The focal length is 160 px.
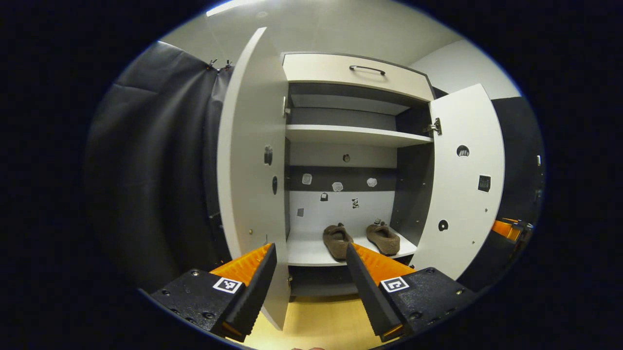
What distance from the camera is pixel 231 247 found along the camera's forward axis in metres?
0.130

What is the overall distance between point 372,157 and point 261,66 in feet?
1.987

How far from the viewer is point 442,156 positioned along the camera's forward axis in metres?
0.336

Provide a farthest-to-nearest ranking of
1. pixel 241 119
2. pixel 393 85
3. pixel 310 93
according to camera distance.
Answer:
pixel 310 93 → pixel 393 85 → pixel 241 119

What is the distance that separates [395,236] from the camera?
429 mm

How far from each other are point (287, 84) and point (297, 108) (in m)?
0.242

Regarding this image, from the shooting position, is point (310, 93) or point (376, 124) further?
point (376, 124)

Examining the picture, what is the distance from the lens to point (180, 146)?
18.35 inches

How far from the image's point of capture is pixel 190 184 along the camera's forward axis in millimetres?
533

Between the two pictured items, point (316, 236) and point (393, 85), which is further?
point (316, 236)

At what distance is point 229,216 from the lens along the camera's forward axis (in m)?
0.127

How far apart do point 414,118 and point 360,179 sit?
37.5 centimetres

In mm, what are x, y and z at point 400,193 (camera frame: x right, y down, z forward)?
(396, 83, 598)

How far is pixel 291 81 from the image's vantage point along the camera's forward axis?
1.179 ft

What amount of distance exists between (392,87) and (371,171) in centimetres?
41.6

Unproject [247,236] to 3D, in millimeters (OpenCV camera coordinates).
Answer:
(-71, 76, 154)

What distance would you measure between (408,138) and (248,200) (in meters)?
0.472

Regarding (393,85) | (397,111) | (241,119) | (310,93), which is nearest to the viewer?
(241,119)

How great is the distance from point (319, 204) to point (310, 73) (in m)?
0.563

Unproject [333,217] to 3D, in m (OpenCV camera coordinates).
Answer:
(0.103, 0.203, 0.666)

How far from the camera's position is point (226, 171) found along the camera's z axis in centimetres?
12.3

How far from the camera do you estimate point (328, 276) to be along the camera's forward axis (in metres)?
0.490
